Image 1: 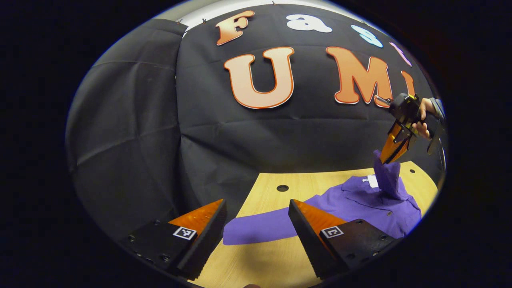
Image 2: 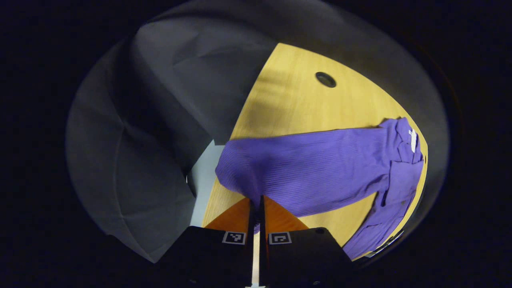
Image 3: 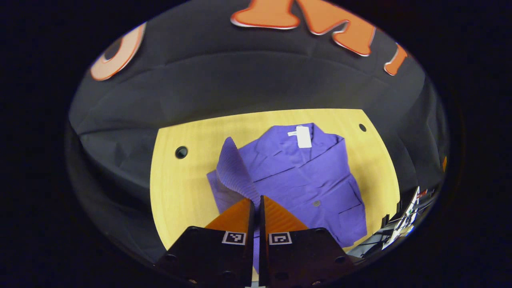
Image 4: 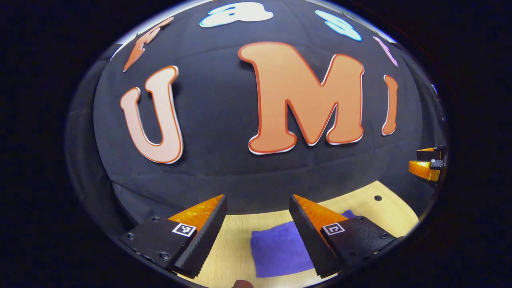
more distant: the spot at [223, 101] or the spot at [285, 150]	The spot at [285, 150]
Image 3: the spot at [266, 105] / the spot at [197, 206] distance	49.1 cm
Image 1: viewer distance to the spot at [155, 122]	46.4 cm
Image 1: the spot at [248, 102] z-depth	57.0 cm
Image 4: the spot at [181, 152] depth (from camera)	31.8 cm
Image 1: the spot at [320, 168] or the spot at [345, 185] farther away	The spot at [320, 168]
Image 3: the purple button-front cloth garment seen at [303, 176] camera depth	38.2 cm
